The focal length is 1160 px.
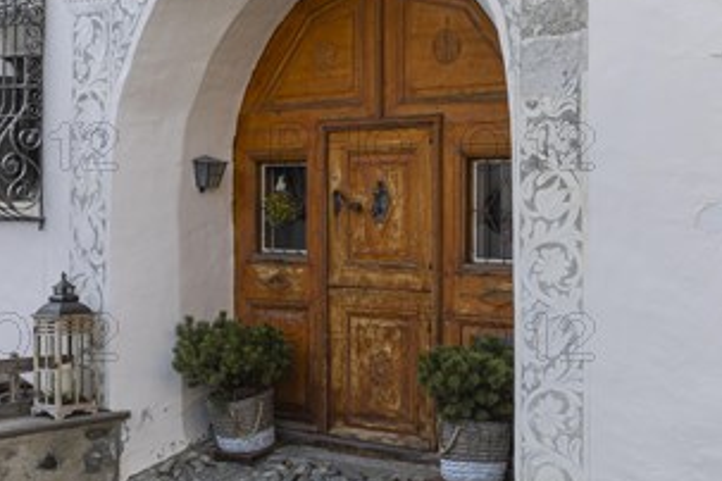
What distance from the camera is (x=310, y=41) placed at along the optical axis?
648cm

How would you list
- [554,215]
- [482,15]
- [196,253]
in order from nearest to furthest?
1. [554,215]
2. [482,15]
3. [196,253]

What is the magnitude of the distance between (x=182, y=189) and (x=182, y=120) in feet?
1.26

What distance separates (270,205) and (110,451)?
155 centimetres

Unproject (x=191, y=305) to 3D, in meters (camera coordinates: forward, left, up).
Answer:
(6.66, 0.94, -0.36)

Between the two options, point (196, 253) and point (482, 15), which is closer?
point (482, 15)

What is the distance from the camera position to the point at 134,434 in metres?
6.38

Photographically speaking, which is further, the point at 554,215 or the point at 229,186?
the point at 229,186

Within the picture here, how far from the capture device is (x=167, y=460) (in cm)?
649

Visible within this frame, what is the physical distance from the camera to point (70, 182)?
6.56 meters

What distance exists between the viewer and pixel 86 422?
20.2ft

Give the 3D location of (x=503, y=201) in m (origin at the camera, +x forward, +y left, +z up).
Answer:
(5.68, -0.71, 0.19)

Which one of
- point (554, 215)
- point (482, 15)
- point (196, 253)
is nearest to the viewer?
point (554, 215)

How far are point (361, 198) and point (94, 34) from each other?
67.0 inches

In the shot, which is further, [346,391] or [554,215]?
[346,391]

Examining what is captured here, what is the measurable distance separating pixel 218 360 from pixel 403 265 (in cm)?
111

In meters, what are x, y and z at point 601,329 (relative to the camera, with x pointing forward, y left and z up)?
(4.54, -0.96, -0.36)

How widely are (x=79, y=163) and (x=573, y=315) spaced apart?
3111mm

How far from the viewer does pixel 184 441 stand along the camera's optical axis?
6.58 meters

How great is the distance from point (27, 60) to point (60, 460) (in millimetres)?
2229

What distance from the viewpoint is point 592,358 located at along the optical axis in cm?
458

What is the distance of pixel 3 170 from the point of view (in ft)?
22.1

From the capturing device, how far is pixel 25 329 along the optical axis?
683cm
